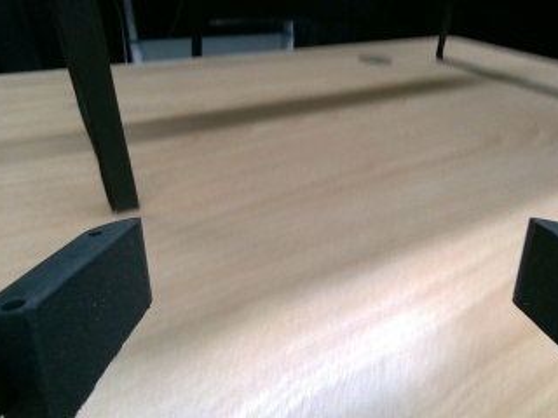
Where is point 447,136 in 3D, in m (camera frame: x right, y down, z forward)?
(0.169, -0.073, 0.374)

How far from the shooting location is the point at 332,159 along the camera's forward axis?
1.064 ft

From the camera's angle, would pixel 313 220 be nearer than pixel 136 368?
No

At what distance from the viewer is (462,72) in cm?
58.3

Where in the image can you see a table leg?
(100, 114)

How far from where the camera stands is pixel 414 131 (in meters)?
0.380

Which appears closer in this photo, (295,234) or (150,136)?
(295,234)

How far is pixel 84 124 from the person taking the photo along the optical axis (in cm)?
36.8

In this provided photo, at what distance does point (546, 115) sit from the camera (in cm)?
43.3

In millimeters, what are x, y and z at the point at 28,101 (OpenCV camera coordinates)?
(-269, -116, 415)

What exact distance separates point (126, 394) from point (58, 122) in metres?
0.309

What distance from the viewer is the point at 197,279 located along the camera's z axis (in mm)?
205

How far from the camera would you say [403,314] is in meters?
0.188

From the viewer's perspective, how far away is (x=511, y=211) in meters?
0.265

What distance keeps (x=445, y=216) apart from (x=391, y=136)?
0.437 feet

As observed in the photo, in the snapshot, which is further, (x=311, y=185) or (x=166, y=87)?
(x=166, y=87)

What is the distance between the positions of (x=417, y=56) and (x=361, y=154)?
42.3cm

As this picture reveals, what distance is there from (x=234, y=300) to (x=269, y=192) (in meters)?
0.104
